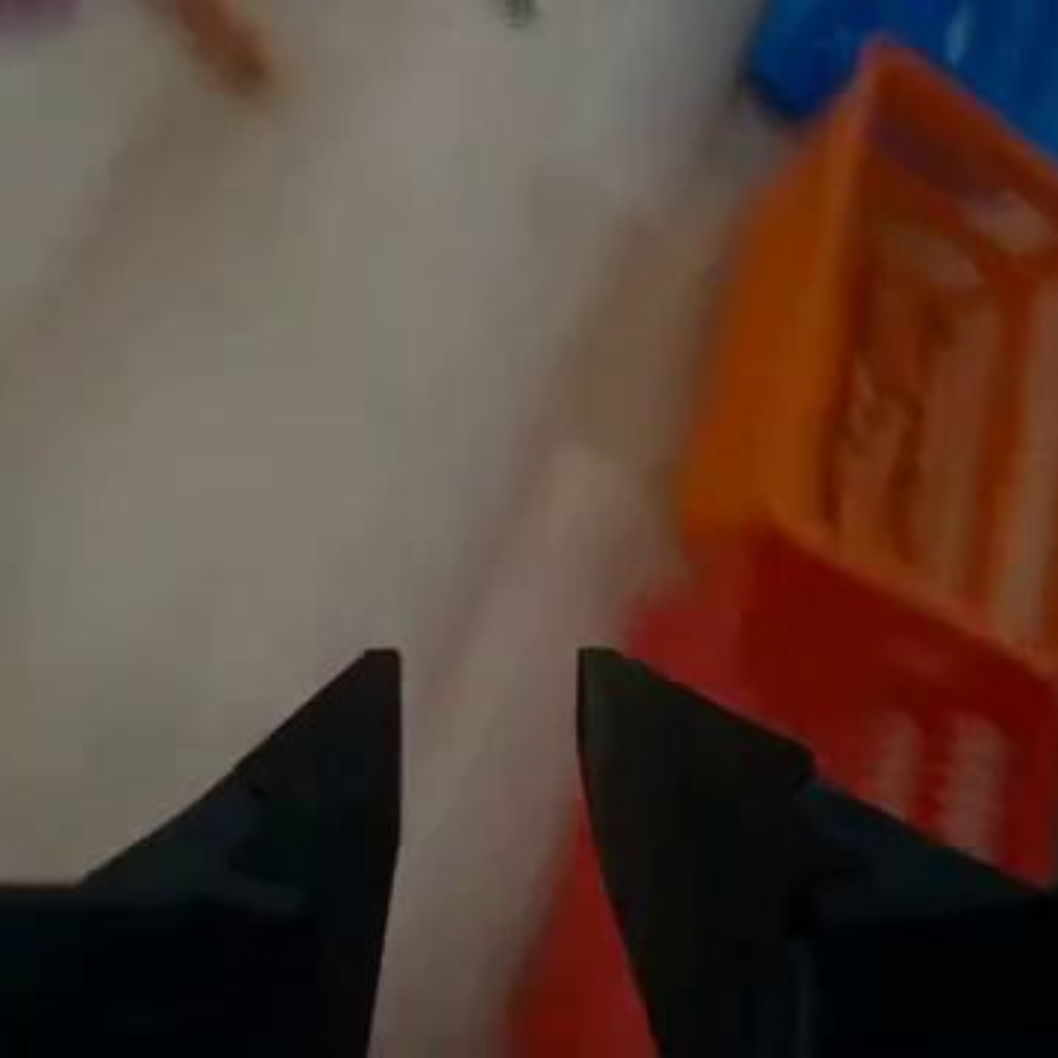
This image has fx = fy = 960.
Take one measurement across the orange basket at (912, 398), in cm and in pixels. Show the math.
Actual span ~ 16.1 cm
Opposite edges: (878, 636), (941, 76)
Span in pixels = sqrt((941 - 878)**2 + (636 - 76)**2) = 564 px
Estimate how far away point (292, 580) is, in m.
0.24
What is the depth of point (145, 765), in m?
0.22
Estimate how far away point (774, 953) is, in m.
0.06
